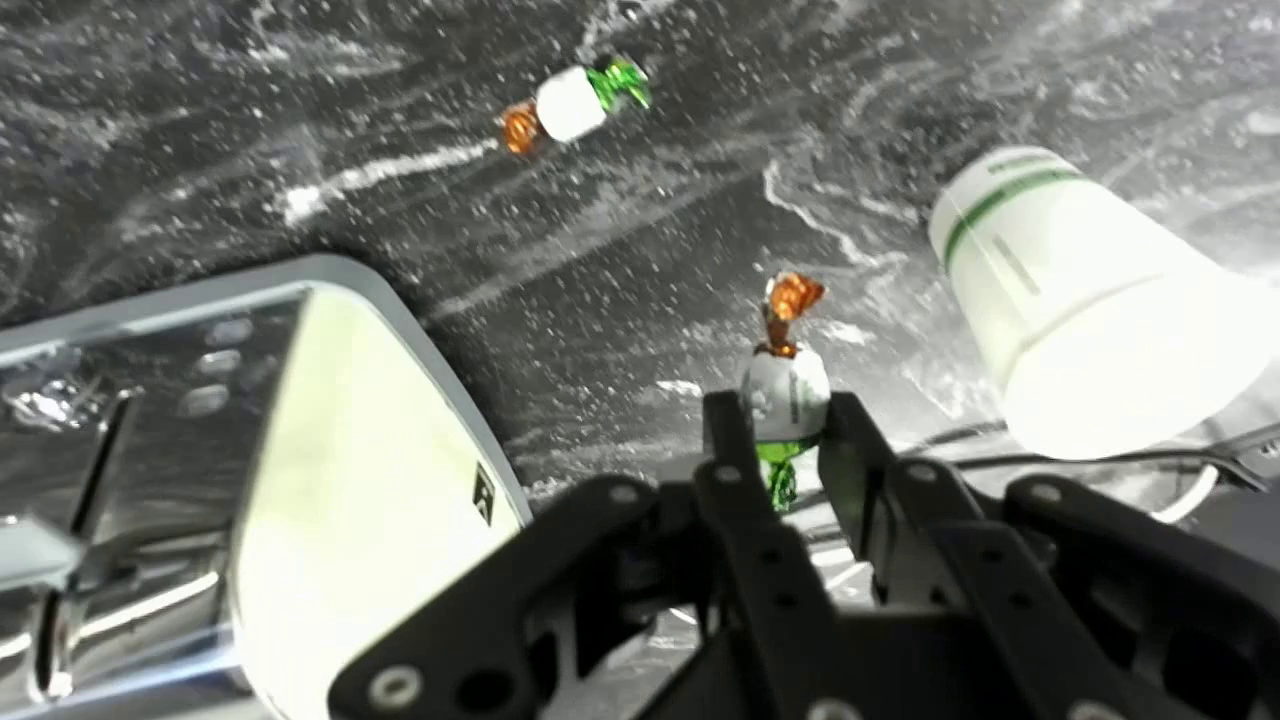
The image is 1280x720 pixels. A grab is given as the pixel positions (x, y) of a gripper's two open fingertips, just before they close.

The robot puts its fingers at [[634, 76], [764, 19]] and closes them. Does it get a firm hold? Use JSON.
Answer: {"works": false, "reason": "misses"}

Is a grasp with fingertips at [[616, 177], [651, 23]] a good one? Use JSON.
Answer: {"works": false, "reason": "misses"}

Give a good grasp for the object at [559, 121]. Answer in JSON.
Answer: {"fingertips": [[507, 101], [633, 91]]}

